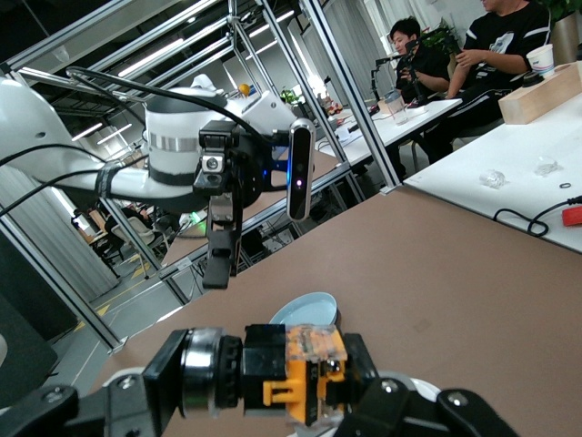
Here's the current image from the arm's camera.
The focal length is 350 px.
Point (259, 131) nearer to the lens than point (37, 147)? Yes
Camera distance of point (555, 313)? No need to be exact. 52 cm
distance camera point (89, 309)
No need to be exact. 117 cm
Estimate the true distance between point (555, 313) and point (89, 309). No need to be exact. 127 cm
